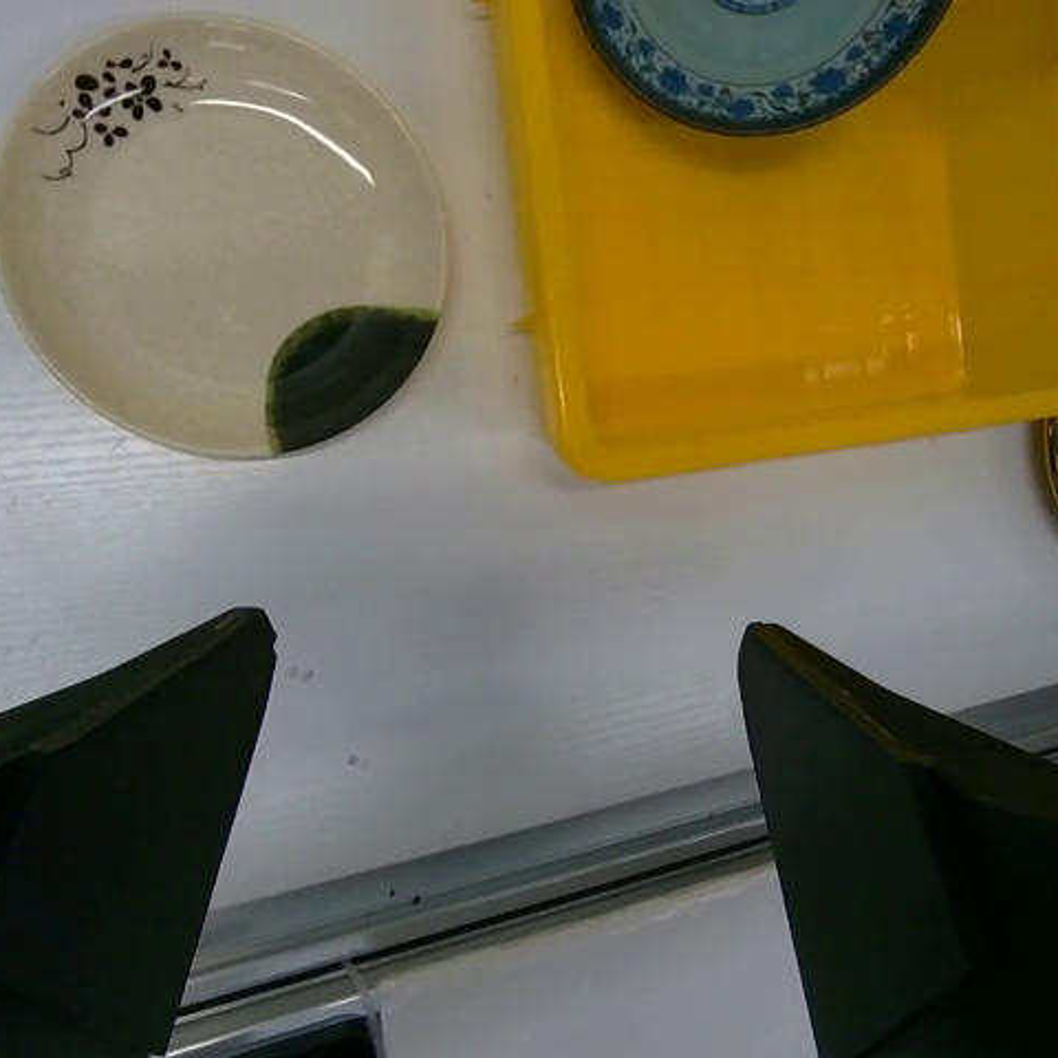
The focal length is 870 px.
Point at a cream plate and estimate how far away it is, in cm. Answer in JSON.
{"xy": [214, 232], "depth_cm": 31.0}
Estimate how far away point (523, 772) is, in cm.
36.0
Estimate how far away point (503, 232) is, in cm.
34.3
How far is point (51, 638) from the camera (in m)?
0.30
